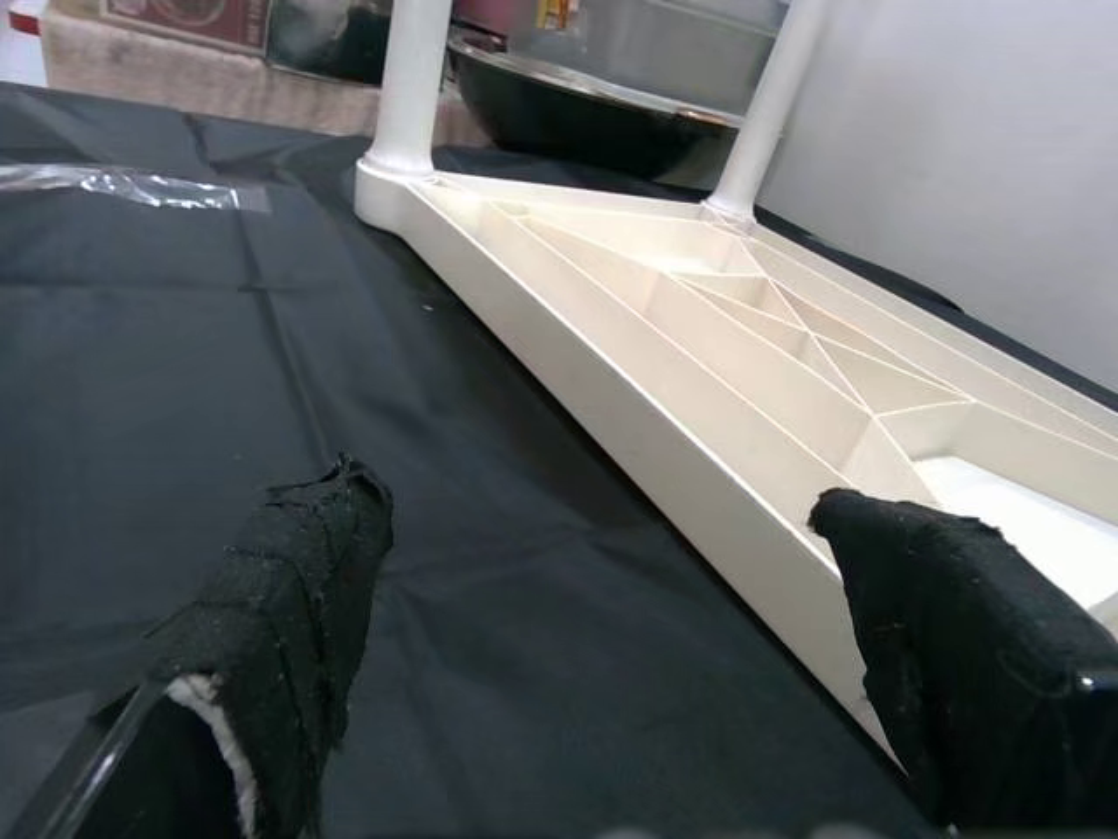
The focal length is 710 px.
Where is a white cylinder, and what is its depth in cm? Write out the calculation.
Pixel: (406, 86)
Edge pixels: (383, 83), (438, 89)
Apparent size = √((438 − 383)² + (89 − 83)²) = 55 px
True size ≈ 3.6 cm
Distance = focal length × true size ÷ apparent size = 710 × 3.6 ÷ 55 = 46.5 cm
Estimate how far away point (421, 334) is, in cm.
34.9
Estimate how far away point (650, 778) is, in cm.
17.4
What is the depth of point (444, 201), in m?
0.448
